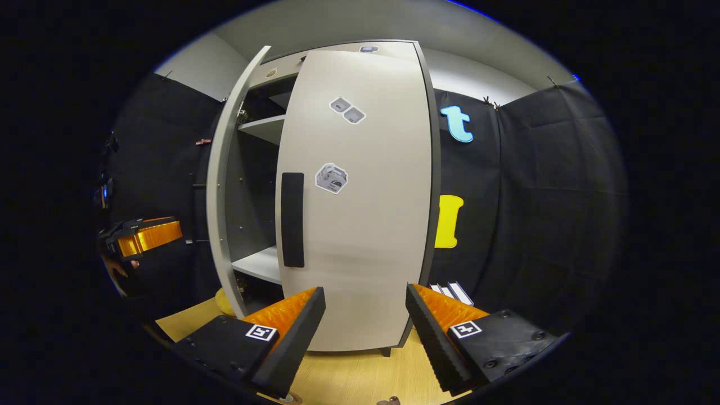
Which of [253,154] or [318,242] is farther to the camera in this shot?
[253,154]

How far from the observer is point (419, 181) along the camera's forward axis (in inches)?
11.46

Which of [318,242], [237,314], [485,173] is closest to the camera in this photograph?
[318,242]

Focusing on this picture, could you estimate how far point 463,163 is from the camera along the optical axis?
0.859 meters

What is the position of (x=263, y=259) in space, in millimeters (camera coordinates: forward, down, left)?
(480, 186, 306)

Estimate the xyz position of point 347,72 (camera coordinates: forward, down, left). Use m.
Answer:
(0.258, -0.304, 0.027)

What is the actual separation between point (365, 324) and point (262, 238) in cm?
46.6

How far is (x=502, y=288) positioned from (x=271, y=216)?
140.1 centimetres

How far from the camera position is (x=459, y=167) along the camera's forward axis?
2.831 feet

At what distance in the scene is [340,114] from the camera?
0.884 feet

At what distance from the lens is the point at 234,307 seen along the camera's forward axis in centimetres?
35.8

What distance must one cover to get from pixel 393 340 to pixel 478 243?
83.7 centimetres

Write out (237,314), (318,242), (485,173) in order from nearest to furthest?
(318,242), (237,314), (485,173)

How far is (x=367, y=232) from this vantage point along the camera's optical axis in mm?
295

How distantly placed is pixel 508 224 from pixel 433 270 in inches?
22.14

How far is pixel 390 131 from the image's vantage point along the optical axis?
0.279m

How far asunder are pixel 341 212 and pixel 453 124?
963mm

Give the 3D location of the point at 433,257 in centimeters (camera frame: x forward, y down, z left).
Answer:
(90.6, 32.0, -40.1)

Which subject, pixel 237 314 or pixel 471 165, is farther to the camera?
pixel 471 165

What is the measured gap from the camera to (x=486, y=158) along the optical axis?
0.840 meters

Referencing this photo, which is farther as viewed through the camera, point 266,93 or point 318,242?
point 266,93

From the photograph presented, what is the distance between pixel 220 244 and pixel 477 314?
1.724 feet

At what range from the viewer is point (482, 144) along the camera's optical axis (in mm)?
836
